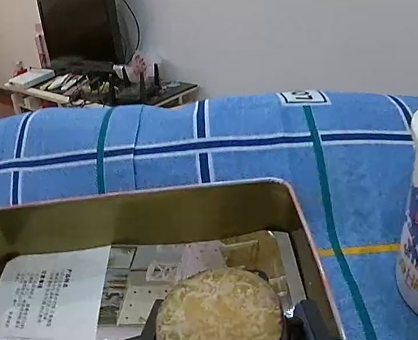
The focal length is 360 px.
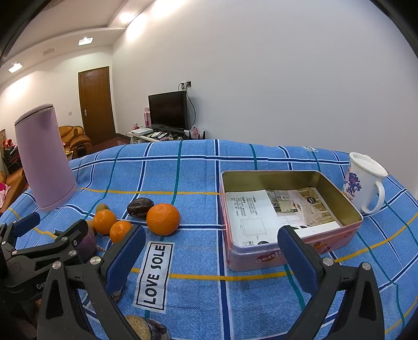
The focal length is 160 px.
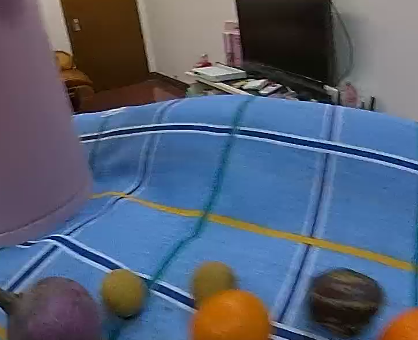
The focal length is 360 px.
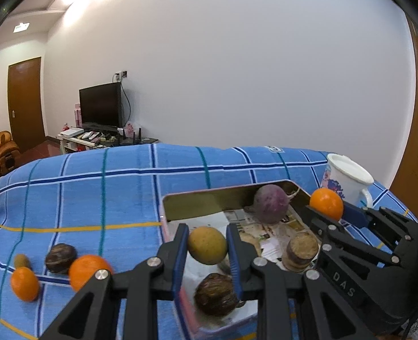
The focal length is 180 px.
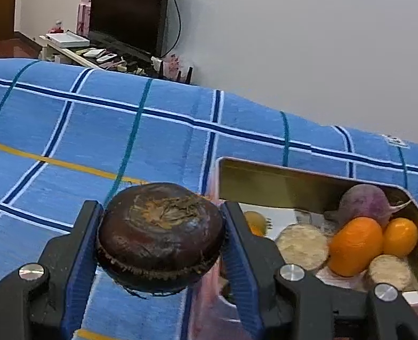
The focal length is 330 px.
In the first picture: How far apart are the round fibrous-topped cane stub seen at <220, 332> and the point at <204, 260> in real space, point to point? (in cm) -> 12.4 centimetres
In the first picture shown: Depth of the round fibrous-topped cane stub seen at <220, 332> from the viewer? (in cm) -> 8.5 centimetres
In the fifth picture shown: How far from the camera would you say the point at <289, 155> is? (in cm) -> 32.5 centimetres
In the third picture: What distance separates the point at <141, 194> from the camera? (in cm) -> 29.5 centimetres
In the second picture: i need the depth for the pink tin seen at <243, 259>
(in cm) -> 14.3 centimetres
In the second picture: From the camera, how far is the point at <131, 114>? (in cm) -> 278.3 centimetres
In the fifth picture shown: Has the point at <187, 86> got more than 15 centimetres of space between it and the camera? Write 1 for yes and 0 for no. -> 1
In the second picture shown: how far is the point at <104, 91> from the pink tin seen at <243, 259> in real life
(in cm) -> 468.6 centimetres
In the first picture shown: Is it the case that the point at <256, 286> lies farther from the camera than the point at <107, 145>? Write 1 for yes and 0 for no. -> 0
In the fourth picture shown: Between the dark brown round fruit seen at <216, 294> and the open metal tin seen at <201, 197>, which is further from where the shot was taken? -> the open metal tin
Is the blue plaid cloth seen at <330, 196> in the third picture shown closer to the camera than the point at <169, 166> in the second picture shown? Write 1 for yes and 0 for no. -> 1
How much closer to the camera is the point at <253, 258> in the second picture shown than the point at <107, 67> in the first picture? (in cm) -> 149.1 centimetres
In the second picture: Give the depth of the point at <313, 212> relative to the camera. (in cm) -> 23.1 centimetres
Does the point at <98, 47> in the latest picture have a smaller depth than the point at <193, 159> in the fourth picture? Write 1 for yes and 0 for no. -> 0
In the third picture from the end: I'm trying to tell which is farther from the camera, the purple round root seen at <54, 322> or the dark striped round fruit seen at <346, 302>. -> the dark striped round fruit
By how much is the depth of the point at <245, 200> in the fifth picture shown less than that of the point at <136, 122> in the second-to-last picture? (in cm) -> 121.3 centimetres
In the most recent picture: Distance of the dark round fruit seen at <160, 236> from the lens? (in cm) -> 9.4 centimetres
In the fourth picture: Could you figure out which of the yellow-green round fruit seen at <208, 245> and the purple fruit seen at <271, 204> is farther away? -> the purple fruit
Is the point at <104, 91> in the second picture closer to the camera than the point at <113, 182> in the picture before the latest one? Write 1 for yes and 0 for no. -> 0
